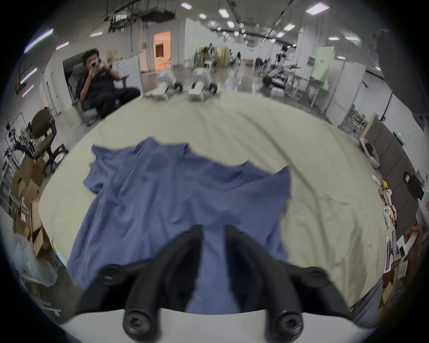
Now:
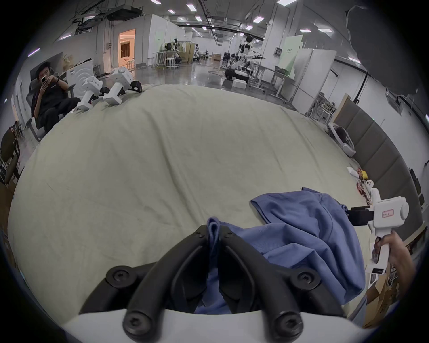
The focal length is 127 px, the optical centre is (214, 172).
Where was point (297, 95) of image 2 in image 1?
[330, 107]
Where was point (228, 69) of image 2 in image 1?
[265, 76]
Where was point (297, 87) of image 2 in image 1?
[331, 99]
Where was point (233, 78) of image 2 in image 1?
[271, 86]
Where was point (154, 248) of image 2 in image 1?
[294, 203]
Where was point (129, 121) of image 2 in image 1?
[232, 118]
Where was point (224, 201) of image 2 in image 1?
[316, 181]
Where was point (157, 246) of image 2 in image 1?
[295, 201]
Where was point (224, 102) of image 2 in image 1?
[290, 115]
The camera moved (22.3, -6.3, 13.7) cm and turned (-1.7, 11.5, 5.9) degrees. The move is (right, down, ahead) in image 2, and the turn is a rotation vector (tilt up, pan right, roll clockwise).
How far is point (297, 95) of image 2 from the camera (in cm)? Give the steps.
In image 1: (330, 107)
Lens distortion: too large to triangulate
Estimated depth ~ 233.8 cm
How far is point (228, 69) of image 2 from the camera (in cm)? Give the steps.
In image 1: (265, 76)
Lens distortion: too large to triangulate
Estimated depth ~ 285.8 cm
